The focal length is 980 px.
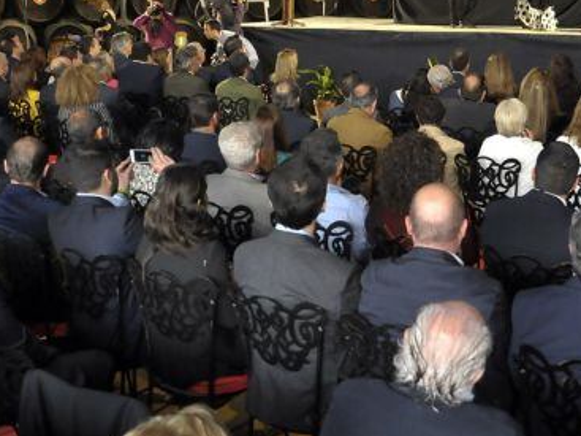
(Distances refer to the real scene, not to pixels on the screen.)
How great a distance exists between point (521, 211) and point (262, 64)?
1004 cm

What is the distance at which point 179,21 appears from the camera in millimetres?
15946

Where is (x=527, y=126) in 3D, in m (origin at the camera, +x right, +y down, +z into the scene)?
(1.51, -0.59, 6.33)

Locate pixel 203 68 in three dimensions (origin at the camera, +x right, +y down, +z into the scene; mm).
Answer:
(-872, -1490, 9762)

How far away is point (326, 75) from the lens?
41.0 feet

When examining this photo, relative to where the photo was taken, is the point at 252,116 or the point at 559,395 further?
the point at 252,116

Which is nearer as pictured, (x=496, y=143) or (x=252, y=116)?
(x=496, y=143)

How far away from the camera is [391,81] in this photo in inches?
499

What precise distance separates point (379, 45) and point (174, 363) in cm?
935

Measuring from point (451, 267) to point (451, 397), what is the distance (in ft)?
3.03

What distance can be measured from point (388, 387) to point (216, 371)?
1.51 m

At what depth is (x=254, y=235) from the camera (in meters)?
4.68

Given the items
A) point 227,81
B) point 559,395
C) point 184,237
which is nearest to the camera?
point 559,395

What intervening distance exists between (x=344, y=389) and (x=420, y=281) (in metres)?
0.83

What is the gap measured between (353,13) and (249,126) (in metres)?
12.7

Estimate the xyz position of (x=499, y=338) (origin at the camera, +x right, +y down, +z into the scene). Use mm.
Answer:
(677, 388, 3262)

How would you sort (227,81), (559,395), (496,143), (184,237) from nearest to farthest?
1. (559,395)
2. (184,237)
3. (496,143)
4. (227,81)

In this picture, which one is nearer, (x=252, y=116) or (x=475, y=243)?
(x=475, y=243)

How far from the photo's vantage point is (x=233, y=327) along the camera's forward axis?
150 inches

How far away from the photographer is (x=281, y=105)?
23.6 feet

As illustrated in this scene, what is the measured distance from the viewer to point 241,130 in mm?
4610

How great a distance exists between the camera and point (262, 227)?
4.66 metres

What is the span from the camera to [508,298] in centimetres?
430
